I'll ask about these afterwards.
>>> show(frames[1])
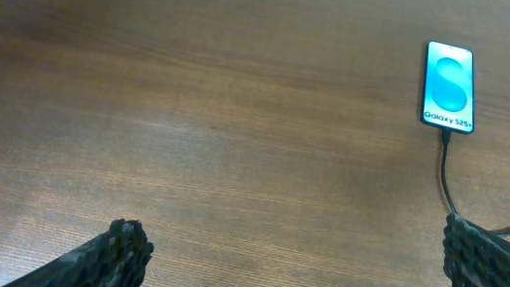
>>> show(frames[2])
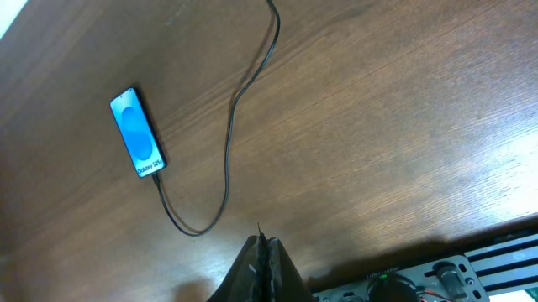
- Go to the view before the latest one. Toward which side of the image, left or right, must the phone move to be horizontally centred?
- left
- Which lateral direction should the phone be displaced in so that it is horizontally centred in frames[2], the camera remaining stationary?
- right
